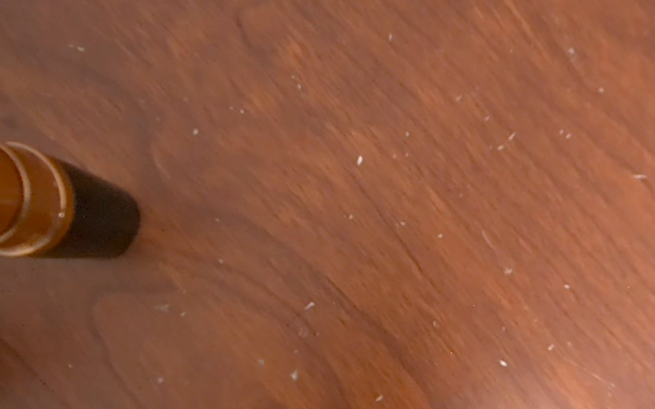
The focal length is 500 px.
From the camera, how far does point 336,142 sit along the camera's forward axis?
0.14m

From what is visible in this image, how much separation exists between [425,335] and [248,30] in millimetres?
87

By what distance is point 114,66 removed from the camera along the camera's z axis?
149mm

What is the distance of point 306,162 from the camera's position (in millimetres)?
139

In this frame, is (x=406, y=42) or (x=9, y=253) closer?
(x=9, y=253)

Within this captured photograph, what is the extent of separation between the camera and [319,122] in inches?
5.51

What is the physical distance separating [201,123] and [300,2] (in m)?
0.04

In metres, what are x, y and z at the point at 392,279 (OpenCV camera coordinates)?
(0.018, 0.019, 0.132)

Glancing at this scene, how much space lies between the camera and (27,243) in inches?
4.45

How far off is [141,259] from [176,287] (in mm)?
11

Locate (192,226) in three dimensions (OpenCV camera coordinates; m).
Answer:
(-0.033, 0.007, 0.141)

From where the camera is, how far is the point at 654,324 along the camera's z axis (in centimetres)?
12.1

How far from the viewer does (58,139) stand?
14.9cm

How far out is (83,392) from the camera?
14.0 centimetres

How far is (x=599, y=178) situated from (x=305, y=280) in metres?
0.08

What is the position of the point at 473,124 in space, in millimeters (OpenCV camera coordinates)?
(40, -20, 135)

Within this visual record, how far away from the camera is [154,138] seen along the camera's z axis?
0.14m

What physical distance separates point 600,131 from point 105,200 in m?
0.12

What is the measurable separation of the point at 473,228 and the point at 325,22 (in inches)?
2.51
